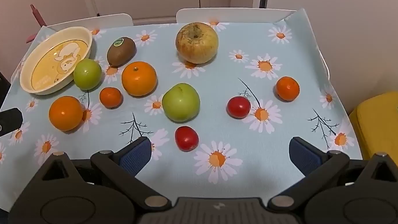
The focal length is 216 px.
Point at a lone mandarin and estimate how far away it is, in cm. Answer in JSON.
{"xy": [287, 88], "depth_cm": 31.4}
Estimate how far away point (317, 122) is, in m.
0.30
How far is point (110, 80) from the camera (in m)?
0.36
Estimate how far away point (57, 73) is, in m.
0.36
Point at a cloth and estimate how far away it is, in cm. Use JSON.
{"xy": [273, 49], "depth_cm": 40.8}
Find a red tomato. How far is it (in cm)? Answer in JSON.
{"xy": [187, 137], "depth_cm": 26.8}
